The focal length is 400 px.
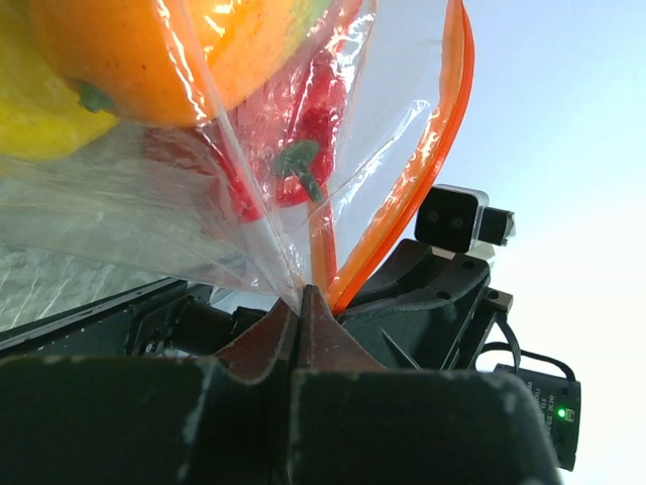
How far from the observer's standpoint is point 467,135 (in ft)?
2.349

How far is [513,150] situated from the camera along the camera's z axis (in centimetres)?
71.1

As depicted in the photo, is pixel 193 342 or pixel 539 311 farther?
pixel 539 311

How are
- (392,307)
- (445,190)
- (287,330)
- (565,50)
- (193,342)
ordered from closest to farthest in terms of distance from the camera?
(287,330) < (392,307) < (445,190) < (193,342) < (565,50)

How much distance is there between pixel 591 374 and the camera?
0.731 meters

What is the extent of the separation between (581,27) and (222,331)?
0.774 m

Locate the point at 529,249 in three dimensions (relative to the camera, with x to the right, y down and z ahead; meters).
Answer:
(0.384, 0.007, 0.725)

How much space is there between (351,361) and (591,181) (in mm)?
797

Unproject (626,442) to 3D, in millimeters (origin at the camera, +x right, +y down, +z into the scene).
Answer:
(572, 369, 735)

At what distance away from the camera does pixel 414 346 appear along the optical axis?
0.207m

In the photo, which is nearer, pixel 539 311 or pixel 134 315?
pixel 134 315

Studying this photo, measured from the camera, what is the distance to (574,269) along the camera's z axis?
0.720 meters

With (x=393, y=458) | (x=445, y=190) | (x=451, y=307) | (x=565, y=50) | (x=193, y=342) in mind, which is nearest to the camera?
(x=393, y=458)

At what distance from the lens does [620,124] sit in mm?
687

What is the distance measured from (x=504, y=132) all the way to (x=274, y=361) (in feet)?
2.469

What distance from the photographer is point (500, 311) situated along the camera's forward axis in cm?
22.8

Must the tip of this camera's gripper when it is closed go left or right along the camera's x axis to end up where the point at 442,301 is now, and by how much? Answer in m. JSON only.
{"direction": "right", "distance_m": 0.067}

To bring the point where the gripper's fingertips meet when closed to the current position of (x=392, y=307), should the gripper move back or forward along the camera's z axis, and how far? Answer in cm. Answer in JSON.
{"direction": "forward", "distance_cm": 3.0}

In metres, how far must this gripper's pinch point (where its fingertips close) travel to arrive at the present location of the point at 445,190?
0.157

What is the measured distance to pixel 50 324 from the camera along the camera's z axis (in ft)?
0.903

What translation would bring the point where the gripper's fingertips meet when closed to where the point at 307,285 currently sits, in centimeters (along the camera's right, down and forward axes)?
(0.1, -0.3, -0.9)

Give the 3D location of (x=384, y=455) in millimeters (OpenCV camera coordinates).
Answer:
(5, 15, 29)

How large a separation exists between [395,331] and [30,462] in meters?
0.168

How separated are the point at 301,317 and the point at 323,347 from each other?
23mm

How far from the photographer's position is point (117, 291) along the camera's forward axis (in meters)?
0.346

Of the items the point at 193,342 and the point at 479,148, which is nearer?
the point at 193,342

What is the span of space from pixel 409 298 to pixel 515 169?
2.054ft
